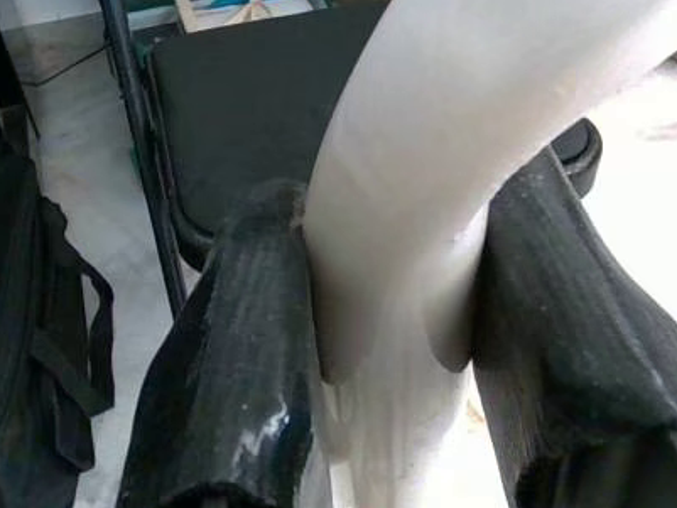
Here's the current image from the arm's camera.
So how far away from us is the spot at (x=451, y=323) in this picture? No need to be exact.
Roughly 0.08 meters from the viewpoint.

Is the spot at (x=348, y=105) more than 0.16 meters from where the picture was taken?
no

Checking: how far is the spot at (x=503, y=243) from my camera right now? No need to be exact.
Maybe 0.07 meters.

Estimate the camera's range to the spot at (x=372, y=221). No need to be exact.
The depth is 0.07 meters.

I'm wondering how far the spot at (x=348, y=105) is from the spot at (x=372, y=221). No need to be exact.
Close to 0.01 meters.

Check if the spot at (x=110, y=286) is closer to camera than the spot at (x=463, y=270).
no

What is the direct line distance between the spot at (x=463, y=270) and the spot at (x=139, y=110)? No need to be exact.
About 0.65 meters apart.

What's the distance to the spot at (x=139, y=110) from the camera position? No need to be exact.
That's 0.66 meters.

